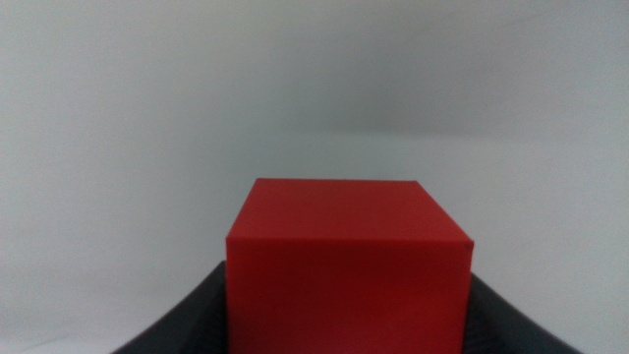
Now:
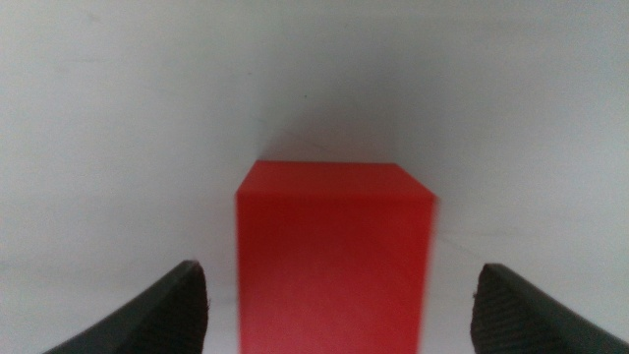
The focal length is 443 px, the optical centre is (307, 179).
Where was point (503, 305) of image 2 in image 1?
on the gripper
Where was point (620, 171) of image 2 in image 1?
hidden
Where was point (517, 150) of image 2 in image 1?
[154, 237]
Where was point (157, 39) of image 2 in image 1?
out of view
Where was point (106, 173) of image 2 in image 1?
out of view
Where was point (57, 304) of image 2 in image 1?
out of view
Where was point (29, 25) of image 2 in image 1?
out of view
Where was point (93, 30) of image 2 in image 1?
out of view
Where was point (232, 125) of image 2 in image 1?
out of view
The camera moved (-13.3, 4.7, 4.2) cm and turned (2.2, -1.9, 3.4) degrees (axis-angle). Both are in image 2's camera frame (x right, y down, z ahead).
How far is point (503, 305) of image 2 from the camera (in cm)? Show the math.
Same point in image 1: it moves with the camera, so can't triangulate
Estimated depth ≈ 10.1 cm
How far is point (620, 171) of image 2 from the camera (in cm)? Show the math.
Same point in image 1: hidden, so can't triangulate
Estimated depth ≈ 15.8 cm
